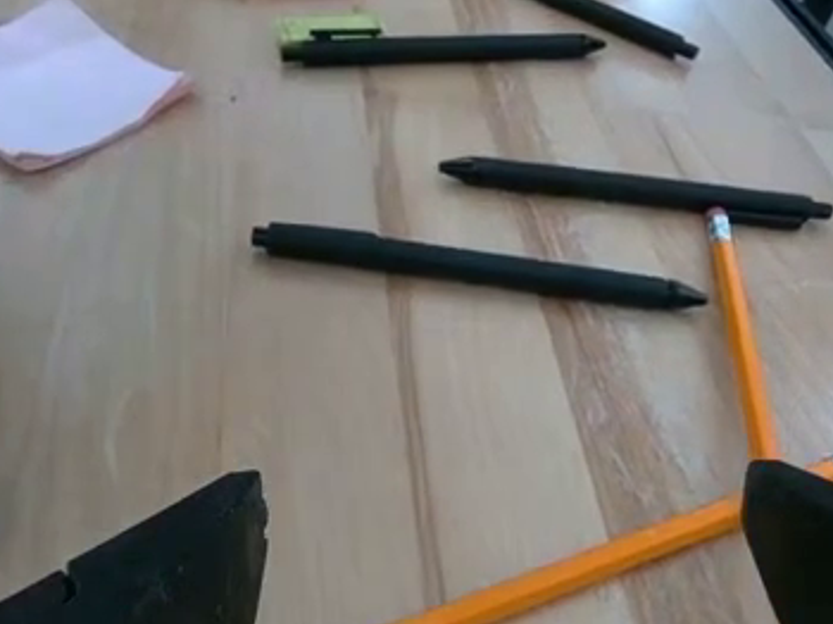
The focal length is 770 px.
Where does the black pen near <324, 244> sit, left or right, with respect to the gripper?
left

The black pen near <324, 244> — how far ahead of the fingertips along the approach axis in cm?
13.6 centimeters

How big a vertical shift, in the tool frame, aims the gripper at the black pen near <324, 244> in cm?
up 0.7 centimeters

